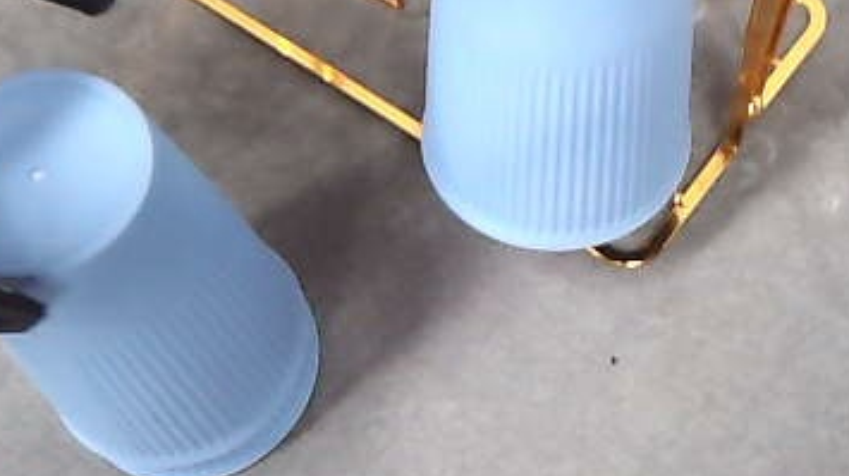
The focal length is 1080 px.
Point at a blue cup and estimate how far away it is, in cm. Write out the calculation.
Position in the image: (170, 352)
Edge pixels: (12, 354), (223, 196)
Span in the image = sqrt((223 - 12)^2 + (354 - 196)^2) = 264 px
Physical span: about 6.5 cm
Depth = focal length * physical span / span in the image = 1080 * 6.5 / 264 = 26.6 cm
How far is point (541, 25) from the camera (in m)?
0.22
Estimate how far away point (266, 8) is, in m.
0.42
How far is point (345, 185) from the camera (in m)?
0.38
